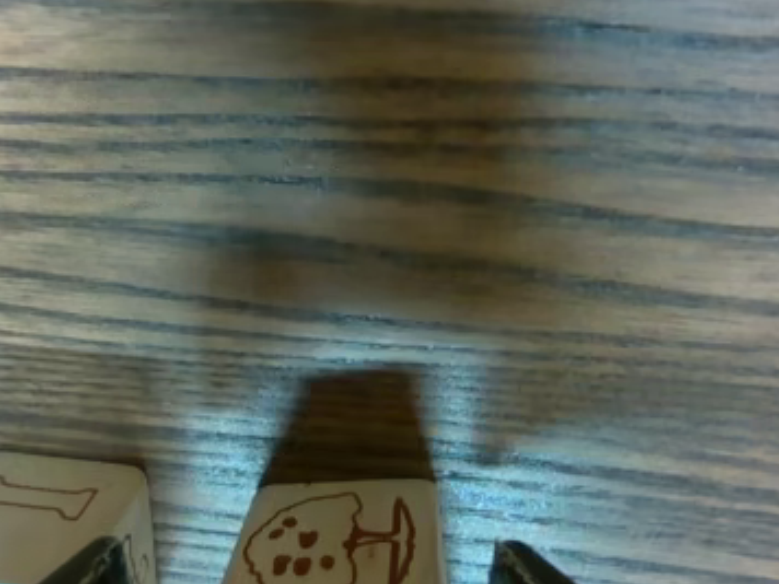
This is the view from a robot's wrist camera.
Q: Guess how far the teal-sided cube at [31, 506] is from the lens. Use a full sentence.
A: Measured from the camera, the teal-sided cube is 10.9cm away.
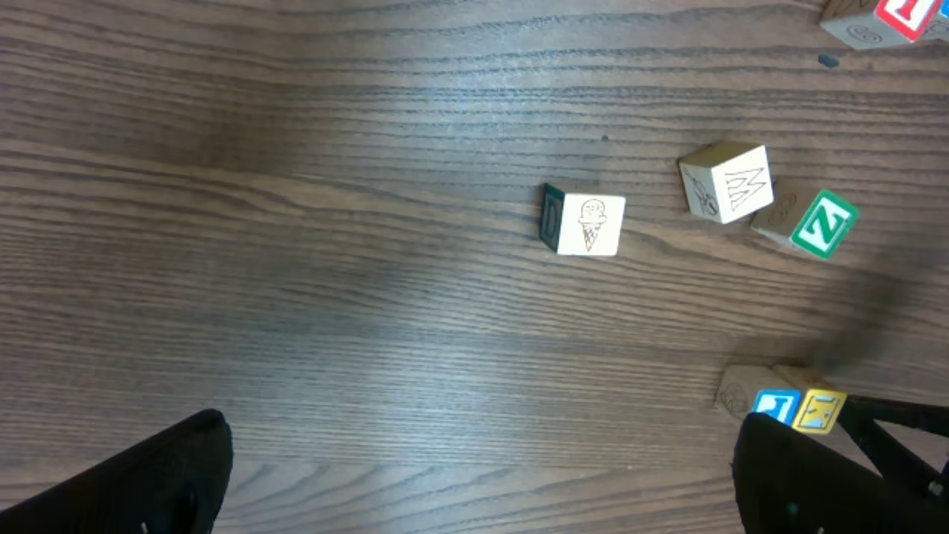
Q: Guess how far the whitish block at [582, 220] is from the lens. Use a full sentence.
A: Measured from the camera, the whitish block at [582, 220] is 22.4cm away.
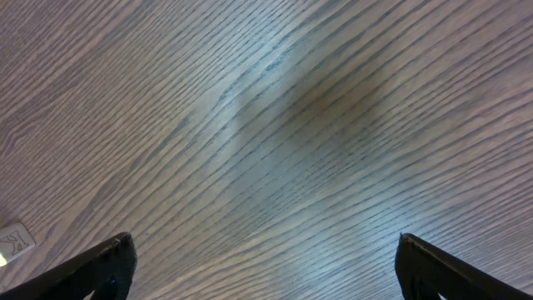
Q: Guess how far the wooden block is from the lens. Use a full sentence.
A: Measured from the camera, the wooden block is 27.1cm away.
